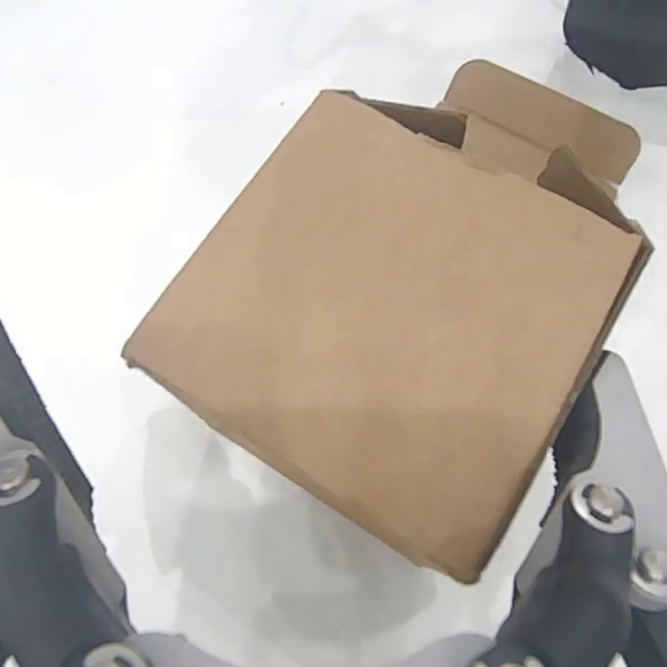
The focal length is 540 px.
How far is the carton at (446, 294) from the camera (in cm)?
11.0
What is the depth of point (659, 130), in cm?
21.6
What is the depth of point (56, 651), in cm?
6.4
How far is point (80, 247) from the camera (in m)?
0.212
